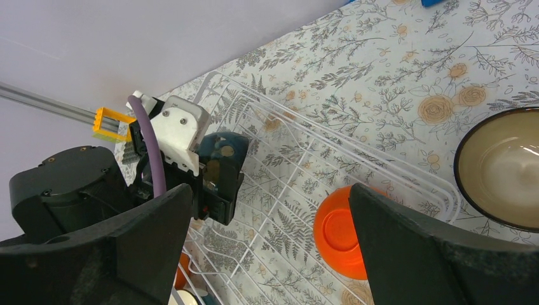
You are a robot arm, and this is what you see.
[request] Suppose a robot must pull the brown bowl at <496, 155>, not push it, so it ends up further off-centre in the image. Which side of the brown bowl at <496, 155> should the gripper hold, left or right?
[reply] Right.
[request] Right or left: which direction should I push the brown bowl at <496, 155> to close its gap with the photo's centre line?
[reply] Left.
